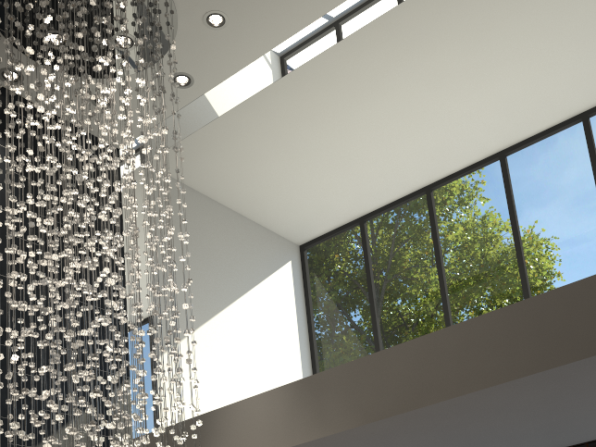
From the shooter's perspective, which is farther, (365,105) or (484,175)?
(484,175)

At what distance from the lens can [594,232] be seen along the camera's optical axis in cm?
744

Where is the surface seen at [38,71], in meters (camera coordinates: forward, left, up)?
(7.05, 2.02, 1.12)

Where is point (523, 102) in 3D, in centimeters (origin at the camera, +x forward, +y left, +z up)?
(779, -208, 109)

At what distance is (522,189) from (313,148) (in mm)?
2086

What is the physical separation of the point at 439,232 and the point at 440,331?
3276 millimetres

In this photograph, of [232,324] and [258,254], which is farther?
[258,254]

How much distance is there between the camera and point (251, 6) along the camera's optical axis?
261 inches

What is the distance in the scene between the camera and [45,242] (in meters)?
6.79

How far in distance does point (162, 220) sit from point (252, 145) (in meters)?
1.98

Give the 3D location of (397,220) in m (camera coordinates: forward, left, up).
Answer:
(8.98, -1.08, 0.03)

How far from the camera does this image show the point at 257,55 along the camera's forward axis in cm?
705

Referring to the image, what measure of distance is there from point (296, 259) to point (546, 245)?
3059 millimetres

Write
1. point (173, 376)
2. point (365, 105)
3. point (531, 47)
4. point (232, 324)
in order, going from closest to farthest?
point (173, 376) < point (531, 47) < point (365, 105) < point (232, 324)

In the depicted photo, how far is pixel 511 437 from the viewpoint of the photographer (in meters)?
6.23

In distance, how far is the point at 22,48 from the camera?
571cm

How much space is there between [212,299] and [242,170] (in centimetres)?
130

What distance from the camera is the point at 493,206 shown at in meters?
8.26

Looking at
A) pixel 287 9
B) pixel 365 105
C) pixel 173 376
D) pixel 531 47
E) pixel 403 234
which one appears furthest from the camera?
pixel 403 234

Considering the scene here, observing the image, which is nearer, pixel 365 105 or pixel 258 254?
pixel 365 105

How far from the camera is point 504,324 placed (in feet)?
16.7

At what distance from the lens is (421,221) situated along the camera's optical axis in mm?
8769

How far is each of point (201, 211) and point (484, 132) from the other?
115 inches
